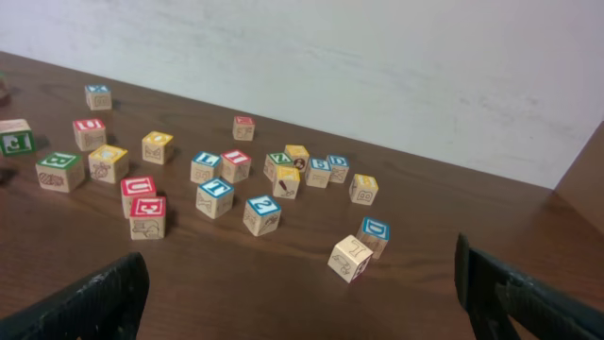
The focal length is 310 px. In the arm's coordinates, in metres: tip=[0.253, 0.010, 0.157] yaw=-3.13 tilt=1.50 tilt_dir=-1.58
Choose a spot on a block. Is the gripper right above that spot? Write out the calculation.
Block: pixel (59, 168)
Going straight down, the gripper lands: below the image
Error right in the image ≈ -0.227 m
Error up in the image ≈ 0.207 m
Image right, in the arm's axes = (cos(yaw), sin(yaw)) = (cos(-3.13), sin(-3.13)) = (-1.000, -0.012)
Image up, in the arm's axes = (-sin(yaw), cos(yaw)) = (0.012, -1.000)
Move = error right × image right + error up × image up = -0.227 × (-1.000, -0.012) + 0.207 × (0.012, -1.000) = (0.229, -0.204) m
New position = tip + move = (0.253, 0.010) + (0.229, -0.204) = (0.482, -0.194) m
Distance to move = √(0.229² + (-0.204)²) = 0.307 m
Lined up (within 0.02 m)? 0.307 ≥ 0.02, so no
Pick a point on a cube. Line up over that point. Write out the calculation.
Cube: pixel (262, 209)
Going straight down, the gripper lands: below the image
Error right in the image ≈ -0.014 m
Error up in the image ≈ 0.204 m
Image right, in the arm's axes = (cos(yaw), sin(yaw)) = (cos(-3.13), sin(-3.13)) = (-1.000, -0.012)
Image up, in the arm's axes = (-sin(yaw), cos(yaw)) = (0.012, -1.000)
Move = error right × image right + error up × image up = -0.014 × (-1.000, -0.012) + 0.204 × (0.012, -1.000) = (0.016, -0.204) m
New position = tip + move = (0.253, 0.010) + (0.016, -0.204) = (0.269, -0.194) m
Distance to move = √(0.016² + (-0.204)²) = 0.205 m
Lined up already (within 0.02 m)? 0.205 ≥ 0.02, so no
